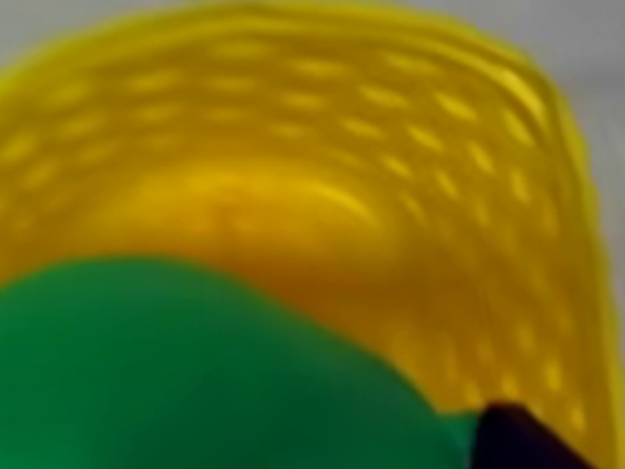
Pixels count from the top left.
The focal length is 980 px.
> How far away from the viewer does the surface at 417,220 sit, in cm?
34.4
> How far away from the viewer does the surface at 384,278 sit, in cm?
34.6
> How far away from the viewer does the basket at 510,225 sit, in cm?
29.9
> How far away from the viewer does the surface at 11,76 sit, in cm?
23.6
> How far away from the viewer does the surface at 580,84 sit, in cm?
38.2
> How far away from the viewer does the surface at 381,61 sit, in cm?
28.5
